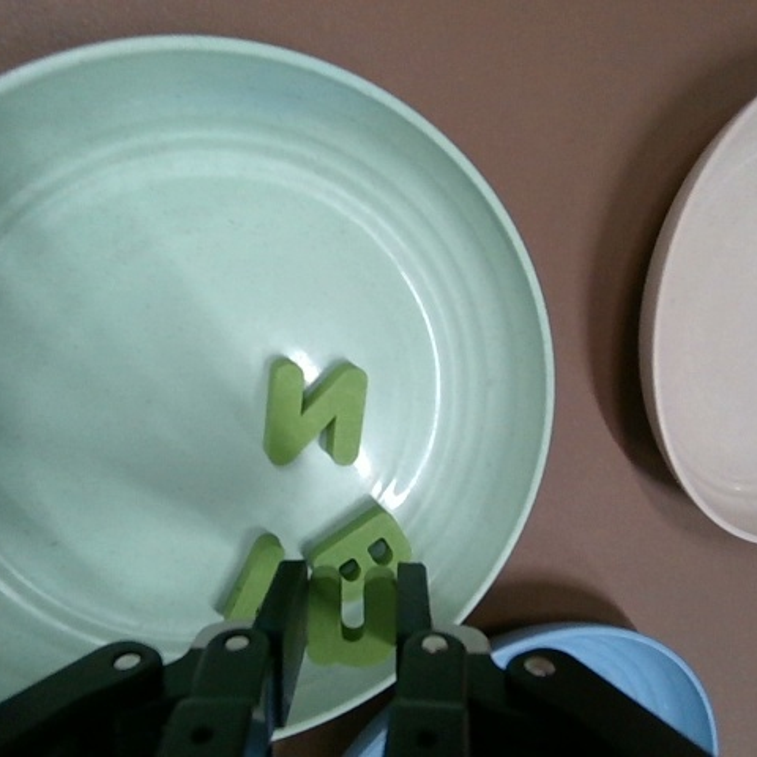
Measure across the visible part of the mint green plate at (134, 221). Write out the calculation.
Physical size ≈ 15.4 cm
Edge pixels: (130, 40), (232, 581)
Apparent size = √((232 − 130)² + (581 − 40)²) = 551 px
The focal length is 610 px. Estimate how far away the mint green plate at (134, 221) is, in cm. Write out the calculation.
Distance from the camera = focal length × physical size ÷ apparent size = 610 × 15.4 ÷ 551 = 17.0 cm
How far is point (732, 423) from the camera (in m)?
0.264
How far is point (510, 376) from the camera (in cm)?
20.4
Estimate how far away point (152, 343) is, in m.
0.175
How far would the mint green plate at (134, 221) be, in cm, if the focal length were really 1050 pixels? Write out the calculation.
Distance from the camera = focal length × physical size ÷ apparent size = 1050 × 15.4 ÷ 551 = 29.3 cm
